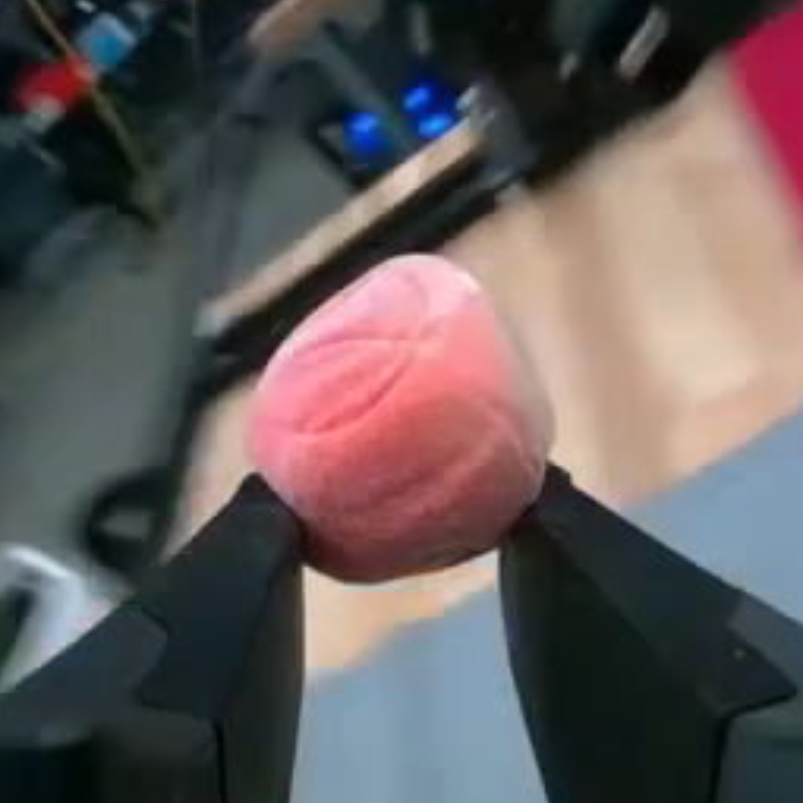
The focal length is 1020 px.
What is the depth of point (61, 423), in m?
4.094
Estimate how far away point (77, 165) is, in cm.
498.6
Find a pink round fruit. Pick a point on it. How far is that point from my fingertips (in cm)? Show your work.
Where the fingertips would meet: pixel (398, 517), depth ≈ 11.0 cm
Pink round fruit: pixel (404, 420), depth ≈ 9.6 cm
Forward = object depth - fingertip depth = 9.6 - 11.0 = -1.4 cm
Right of the fingertips ≈ -0.1 cm
Down from the fingertips ≈ -1.1 cm
Total distance = √(forward² + right² + down²) = √((-1.4)² + (-0.1)² + (-1.1)²) = 1.8 cm
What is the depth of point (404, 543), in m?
0.097
